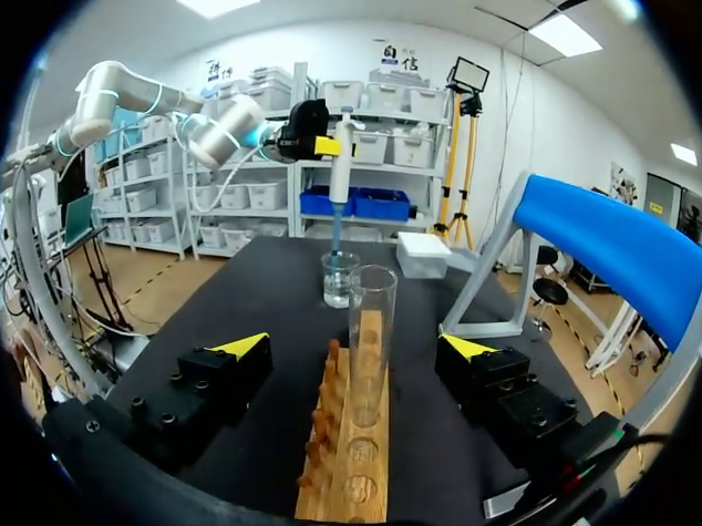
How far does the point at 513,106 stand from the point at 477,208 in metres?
1.274

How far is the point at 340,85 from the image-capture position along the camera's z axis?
1350mm

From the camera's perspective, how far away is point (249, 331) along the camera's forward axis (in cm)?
33.4

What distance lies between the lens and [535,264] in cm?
27.2

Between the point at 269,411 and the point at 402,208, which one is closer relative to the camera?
the point at 269,411

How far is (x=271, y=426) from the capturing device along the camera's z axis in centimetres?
20.0

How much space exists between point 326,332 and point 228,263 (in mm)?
346

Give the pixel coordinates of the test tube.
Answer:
(372,318)

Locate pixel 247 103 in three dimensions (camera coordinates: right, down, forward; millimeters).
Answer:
(-217, -327, 366)

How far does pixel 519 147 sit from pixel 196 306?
2.935 m

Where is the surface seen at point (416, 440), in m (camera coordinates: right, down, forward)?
(0.069, 0.191, 0.190)

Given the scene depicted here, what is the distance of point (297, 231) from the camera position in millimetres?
1901

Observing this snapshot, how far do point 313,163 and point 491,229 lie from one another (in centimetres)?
199.1

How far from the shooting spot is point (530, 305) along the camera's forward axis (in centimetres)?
161.7

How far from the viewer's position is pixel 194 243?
208.7 cm

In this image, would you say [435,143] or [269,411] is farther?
[435,143]

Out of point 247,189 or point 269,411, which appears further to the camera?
point 247,189

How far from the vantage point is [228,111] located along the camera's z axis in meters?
0.358
